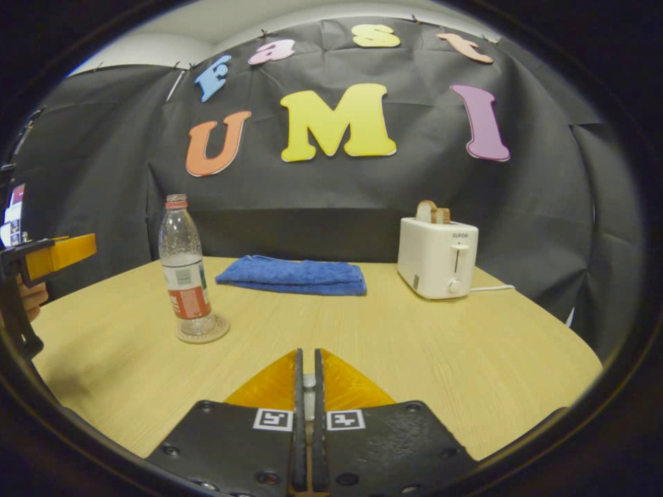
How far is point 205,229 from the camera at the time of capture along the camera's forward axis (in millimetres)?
848

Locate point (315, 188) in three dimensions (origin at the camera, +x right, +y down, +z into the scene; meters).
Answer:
(-0.047, -0.218, 0.705)

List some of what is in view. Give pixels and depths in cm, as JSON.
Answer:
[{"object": "round cork coaster", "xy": [206, 337], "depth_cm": 26.4}, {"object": "white toaster", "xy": [437, 256], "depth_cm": 41.3}, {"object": "pale wooden tabletop", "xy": [421, 344], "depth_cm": 27.4}]

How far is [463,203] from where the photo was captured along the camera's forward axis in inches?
23.32

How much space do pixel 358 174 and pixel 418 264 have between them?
1.201 ft

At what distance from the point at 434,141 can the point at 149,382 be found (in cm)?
84.8

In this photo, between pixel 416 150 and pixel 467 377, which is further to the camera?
pixel 416 150

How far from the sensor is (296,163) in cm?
70.4

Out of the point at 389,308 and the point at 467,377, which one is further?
the point at 389,308

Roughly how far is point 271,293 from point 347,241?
341mm

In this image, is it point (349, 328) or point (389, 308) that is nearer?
point (349, 328)

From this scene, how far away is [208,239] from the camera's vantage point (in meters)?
0.86

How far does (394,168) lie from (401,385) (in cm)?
61.8

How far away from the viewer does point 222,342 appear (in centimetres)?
26.5

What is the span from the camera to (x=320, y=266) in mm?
595

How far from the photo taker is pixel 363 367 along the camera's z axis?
0.757 feet

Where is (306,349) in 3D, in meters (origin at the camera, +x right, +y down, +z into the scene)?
(-0.029, 0.148, 0.267)

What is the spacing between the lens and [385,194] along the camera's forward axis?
0.65 metres
